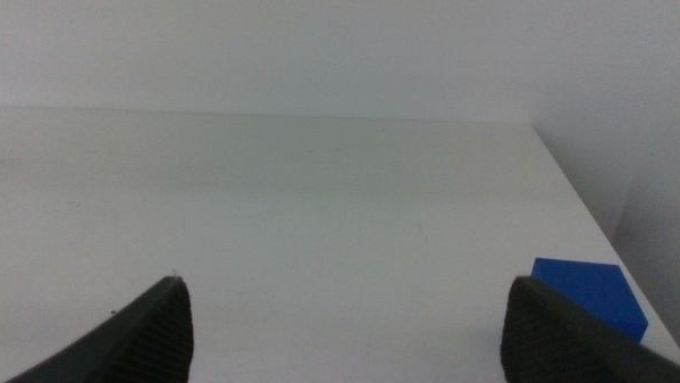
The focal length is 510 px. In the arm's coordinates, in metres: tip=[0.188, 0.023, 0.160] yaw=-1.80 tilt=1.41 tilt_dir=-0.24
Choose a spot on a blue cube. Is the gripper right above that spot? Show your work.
Blue cube: pixel (590, 298)
Spot straight below the gripper: below the image
Gap right in the image ≈ 0.144 m
Gap up in the image ≈ 0.126 m
Image right, in the arm's axes = (cos(yaw), sin(yaw)) = (cos(-1.80), sin(-1.80)) = (-0.227, -0.974)
Image up, in the arm's axes = (-sin(yaw), cos(yaw)) = (0.974, -0.227)
Move = gap right × image right + gap up × image up = 0.144 × (-0.227, -0.974) + 0.126 × (0.974, -0.227) = (0.090, -0.169) m
New position = tip + move = (0.188, 0.023) + (0.090, -0.169) = (0.278, -0.146) m
Distance to move = √(0.090² + (-0.169)²) = 0.191 m
Lined up (within 0.02 m)? 0.191 ≥ 0.02, so no
